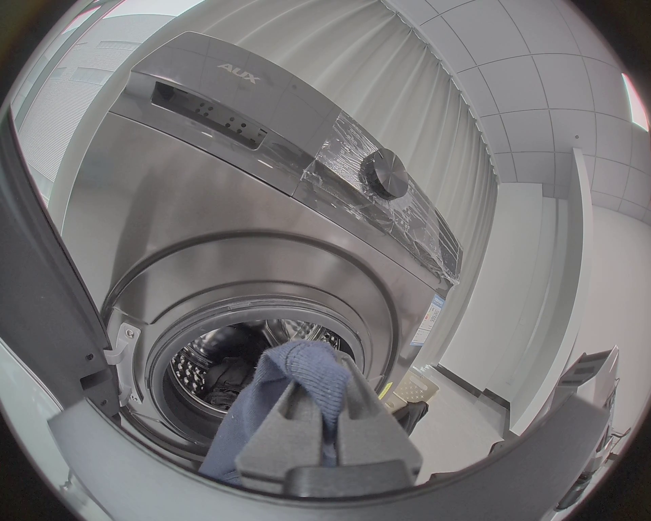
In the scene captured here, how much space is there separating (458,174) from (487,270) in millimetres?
1325

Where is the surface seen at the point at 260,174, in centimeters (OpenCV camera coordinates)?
(-5.5, -7.2, 13.6)

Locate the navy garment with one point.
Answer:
(302, 364)

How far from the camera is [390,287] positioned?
235mm

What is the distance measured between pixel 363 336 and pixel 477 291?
2.34 meters

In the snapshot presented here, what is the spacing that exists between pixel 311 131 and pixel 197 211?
0.12 m

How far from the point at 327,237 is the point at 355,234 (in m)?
0.03

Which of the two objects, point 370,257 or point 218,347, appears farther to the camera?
point 218,347

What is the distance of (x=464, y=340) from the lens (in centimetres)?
165.8

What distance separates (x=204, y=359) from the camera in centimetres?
38.3

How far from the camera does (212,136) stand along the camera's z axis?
0.364 ft

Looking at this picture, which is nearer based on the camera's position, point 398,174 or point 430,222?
point 398,174

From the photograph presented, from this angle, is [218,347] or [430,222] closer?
[430,222]

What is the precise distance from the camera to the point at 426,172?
37.81 inches

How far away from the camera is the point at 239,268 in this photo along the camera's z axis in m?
0.15

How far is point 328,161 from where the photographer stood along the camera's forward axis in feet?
0.49

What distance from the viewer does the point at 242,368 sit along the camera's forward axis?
0.39 m

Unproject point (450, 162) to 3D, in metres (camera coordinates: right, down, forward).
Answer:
(0.958, -0.742, 1.069)
